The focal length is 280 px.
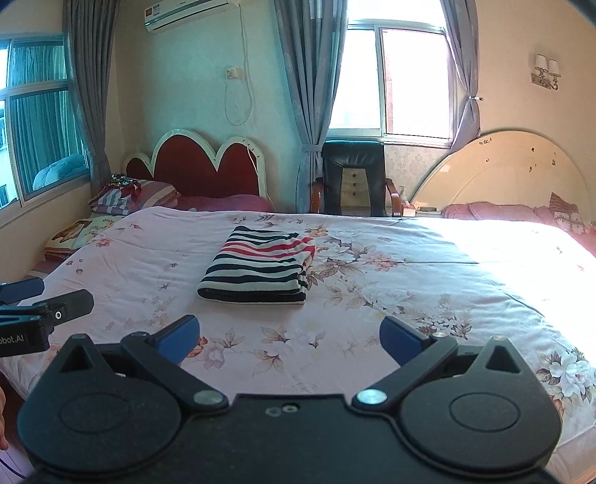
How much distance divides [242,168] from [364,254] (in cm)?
161.3

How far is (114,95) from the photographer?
195.8 cm

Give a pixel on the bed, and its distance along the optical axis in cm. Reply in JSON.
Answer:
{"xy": [410, 283], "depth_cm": 55.3}

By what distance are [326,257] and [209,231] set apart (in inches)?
15.67

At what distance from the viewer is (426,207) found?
1.90 meters

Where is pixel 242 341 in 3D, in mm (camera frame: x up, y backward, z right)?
(-148, -445, -82)

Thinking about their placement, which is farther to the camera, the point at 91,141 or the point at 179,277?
the point at 91,141

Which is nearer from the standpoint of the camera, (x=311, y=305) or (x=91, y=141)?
(x=311, y=305)

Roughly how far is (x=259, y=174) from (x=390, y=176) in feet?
3.22

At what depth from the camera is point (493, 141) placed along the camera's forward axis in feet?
4.99

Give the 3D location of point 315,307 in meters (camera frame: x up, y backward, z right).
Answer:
(-0.101, -0.512, 0.044)

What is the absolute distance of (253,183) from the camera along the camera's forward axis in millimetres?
2089

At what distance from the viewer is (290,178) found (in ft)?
6.82

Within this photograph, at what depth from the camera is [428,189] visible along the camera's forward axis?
6.069ft

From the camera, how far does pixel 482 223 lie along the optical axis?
79.2 centimetres

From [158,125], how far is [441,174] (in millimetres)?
2372

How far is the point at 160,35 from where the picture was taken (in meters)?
1.65

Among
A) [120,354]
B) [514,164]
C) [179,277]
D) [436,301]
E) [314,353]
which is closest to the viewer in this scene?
[120,354]
